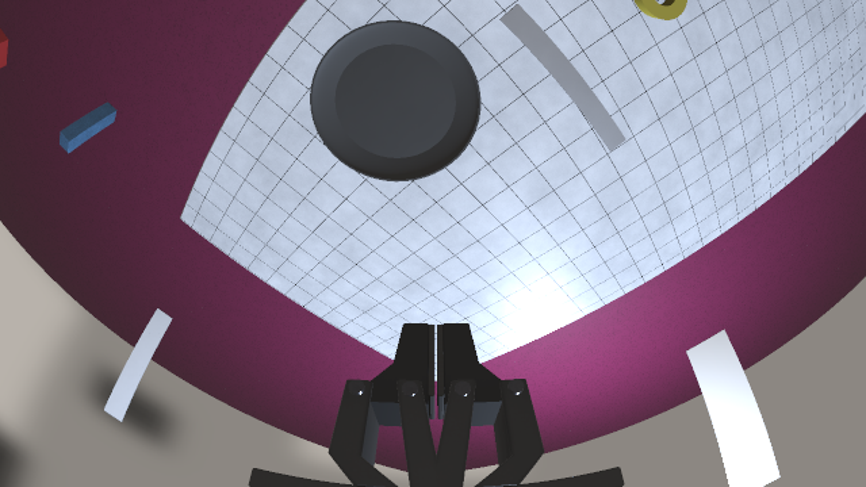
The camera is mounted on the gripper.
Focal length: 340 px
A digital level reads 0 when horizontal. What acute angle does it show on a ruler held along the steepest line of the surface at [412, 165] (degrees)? 20
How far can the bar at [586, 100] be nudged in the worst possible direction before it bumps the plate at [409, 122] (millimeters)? 52
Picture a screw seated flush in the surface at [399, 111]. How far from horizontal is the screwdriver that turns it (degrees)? 90
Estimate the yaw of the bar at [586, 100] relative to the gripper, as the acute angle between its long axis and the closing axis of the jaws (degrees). 43
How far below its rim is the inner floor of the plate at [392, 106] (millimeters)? 10
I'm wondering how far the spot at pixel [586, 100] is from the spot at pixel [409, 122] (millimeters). 198
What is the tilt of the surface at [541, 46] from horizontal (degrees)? 0
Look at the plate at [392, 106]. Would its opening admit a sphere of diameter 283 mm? no
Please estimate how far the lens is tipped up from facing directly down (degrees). 40
